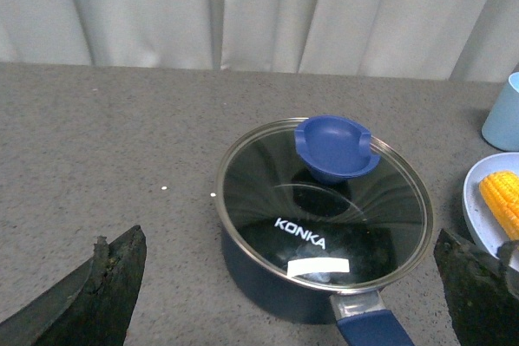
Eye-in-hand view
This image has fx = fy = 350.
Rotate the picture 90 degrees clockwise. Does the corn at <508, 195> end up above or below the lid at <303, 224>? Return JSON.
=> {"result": "below"}
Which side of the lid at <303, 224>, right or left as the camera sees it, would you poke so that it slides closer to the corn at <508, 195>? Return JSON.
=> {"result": "left"}
